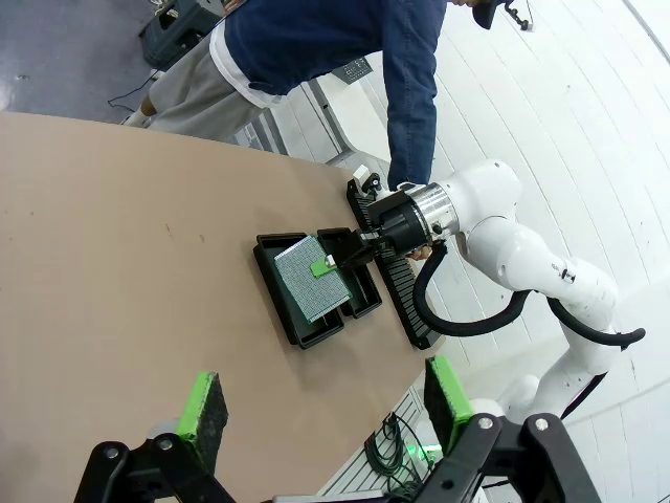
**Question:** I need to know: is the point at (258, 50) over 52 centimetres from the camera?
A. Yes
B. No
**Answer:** A.

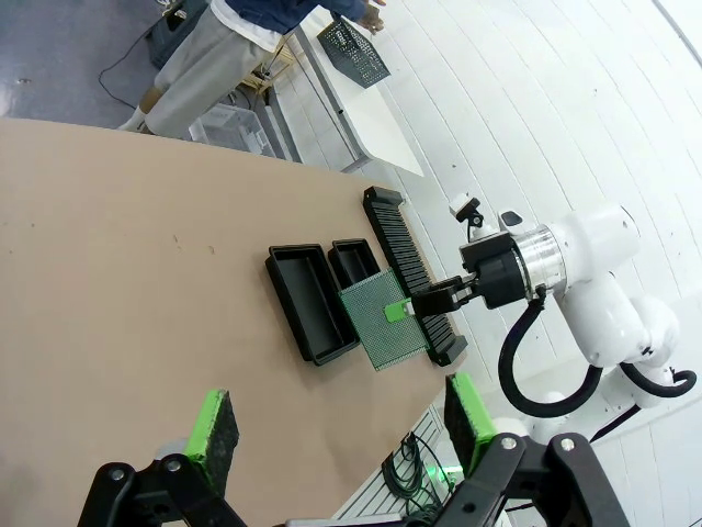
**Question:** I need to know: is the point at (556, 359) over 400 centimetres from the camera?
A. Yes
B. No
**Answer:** B.

